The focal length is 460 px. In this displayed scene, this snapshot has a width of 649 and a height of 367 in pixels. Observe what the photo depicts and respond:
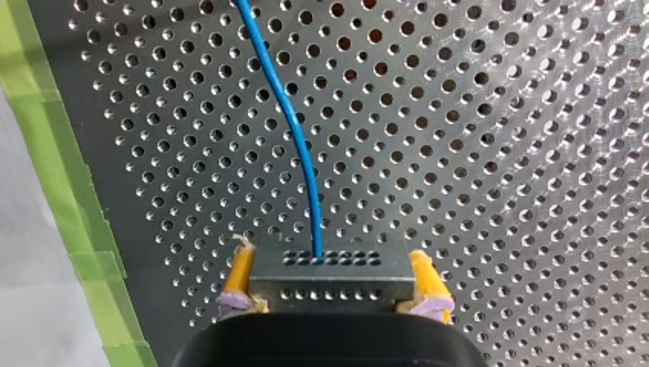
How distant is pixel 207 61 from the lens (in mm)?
307

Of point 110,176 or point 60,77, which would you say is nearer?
point 60,77

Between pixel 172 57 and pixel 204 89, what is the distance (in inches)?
1.11

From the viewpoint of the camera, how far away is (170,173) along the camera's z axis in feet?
1.111

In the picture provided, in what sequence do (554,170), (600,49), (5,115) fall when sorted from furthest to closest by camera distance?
(5,115)
(554,170)
(600,49)

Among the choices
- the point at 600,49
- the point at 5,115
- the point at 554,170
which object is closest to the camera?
the point at 600,49

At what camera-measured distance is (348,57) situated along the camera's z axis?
29.5 centimetres

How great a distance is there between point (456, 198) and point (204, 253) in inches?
7.68

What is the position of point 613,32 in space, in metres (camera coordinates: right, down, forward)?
(0.171, -0.098, 0.276)

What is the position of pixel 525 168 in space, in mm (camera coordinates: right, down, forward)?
(134, -19, 312)

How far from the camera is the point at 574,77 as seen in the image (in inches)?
11.31

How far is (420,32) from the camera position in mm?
285

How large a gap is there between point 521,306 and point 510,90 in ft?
0.541

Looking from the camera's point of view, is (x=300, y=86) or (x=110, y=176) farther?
(x=110, y=176)

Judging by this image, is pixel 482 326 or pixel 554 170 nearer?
pixel 554 170

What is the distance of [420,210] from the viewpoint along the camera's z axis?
1.083 feet

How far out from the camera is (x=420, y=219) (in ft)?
1.092

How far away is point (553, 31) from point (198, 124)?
9.28 inches

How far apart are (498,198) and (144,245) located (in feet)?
0.879

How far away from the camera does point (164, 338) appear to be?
0.397m

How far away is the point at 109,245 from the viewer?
36.6 cm

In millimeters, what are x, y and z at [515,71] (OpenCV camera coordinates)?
(118, -78, 289)

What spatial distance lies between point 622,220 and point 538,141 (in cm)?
8.6
